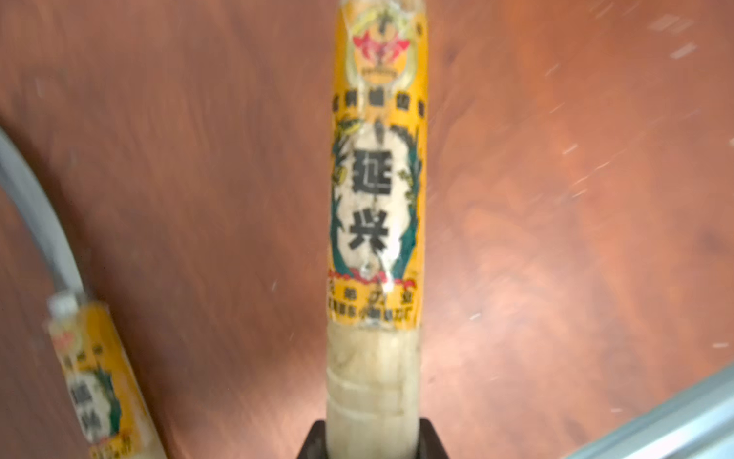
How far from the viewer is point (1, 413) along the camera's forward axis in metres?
0.15

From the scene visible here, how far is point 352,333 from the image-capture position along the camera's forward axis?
0.228 feet

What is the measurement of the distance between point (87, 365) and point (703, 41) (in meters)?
0.33

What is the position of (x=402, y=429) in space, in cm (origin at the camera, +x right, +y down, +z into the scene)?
(0.8, 4.2, 7.1)

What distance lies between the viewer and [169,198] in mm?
159

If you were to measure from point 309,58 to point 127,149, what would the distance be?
3.71 inches

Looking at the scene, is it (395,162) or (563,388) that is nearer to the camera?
(395,162)

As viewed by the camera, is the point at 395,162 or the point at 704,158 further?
the point at 704,158

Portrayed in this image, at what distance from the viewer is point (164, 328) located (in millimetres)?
157

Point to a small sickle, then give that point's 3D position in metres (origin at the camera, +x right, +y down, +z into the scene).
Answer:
(376, 196), at (0.002, -0.006, 0.067)

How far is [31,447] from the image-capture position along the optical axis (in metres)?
0.15

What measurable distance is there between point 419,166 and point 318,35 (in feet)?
0.40

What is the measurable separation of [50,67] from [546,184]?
24.3cm

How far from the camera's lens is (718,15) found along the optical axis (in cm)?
17.5

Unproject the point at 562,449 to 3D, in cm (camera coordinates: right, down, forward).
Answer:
(10.4, 11.0, 16.8)

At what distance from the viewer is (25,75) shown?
0.514 ft

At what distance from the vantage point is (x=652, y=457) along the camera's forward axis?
0.17 m
